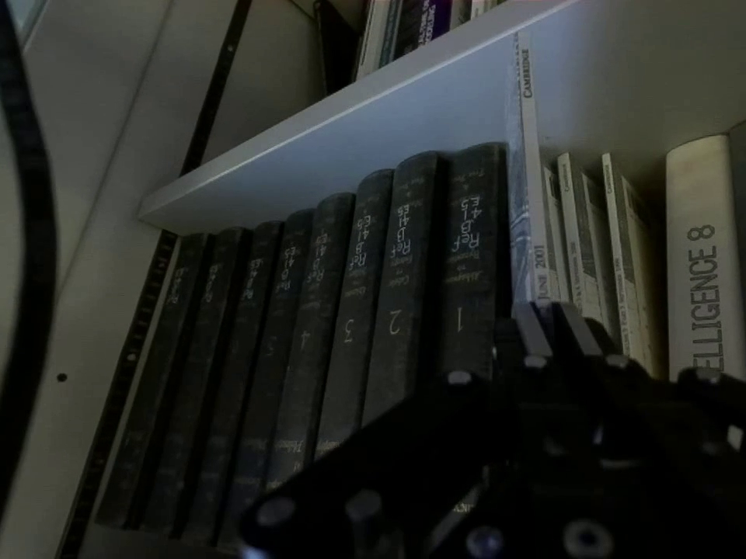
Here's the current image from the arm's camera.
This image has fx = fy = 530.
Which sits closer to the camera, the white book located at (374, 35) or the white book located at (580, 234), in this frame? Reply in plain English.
The nearer one is the white book located at (580, 234).
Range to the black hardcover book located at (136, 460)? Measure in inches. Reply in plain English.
Its depth is about 18.6 inches.
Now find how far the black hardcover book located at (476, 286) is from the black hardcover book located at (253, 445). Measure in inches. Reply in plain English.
approx 8.9 inches
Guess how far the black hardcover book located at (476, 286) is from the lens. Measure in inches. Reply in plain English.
Estimated at 12.9 inches.
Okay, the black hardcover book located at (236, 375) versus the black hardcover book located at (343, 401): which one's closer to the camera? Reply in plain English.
It looks like the black hardcover book located at (343, 401) is nearer.
